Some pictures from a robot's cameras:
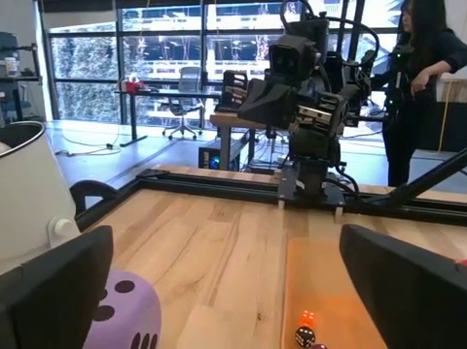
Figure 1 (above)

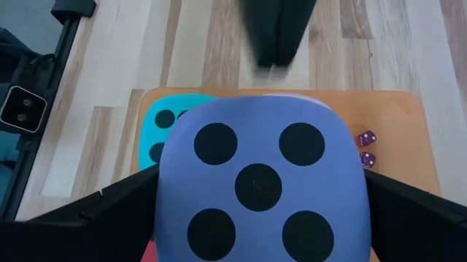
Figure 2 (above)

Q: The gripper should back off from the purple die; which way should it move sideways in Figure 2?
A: left
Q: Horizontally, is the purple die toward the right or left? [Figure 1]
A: left
